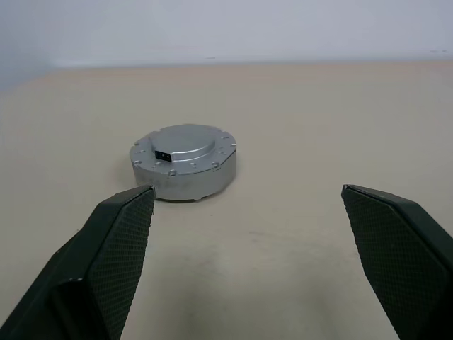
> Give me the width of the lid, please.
approximately 3.3 inches
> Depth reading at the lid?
approximately 8.5 inches
